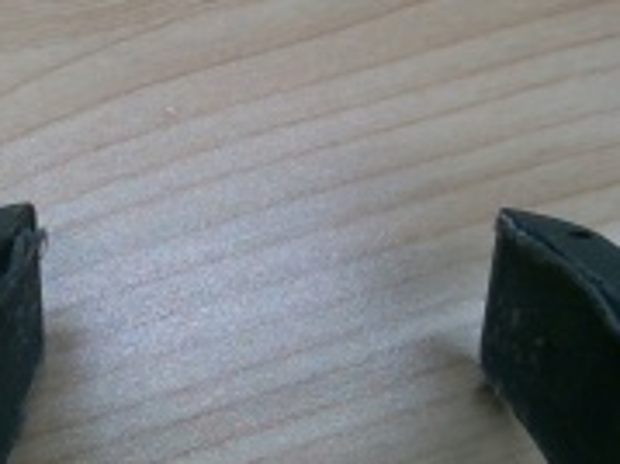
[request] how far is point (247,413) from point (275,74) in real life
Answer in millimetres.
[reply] approximately 61 millimetres
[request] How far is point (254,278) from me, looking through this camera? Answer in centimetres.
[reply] approximately 11.4 centimetres
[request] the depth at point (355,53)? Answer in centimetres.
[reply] approximately 13.9 centimetres
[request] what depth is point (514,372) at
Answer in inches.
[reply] approximately 3.9 inches
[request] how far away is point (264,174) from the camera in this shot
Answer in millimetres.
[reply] approximately 123 millimetres
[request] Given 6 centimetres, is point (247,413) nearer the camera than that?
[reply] no
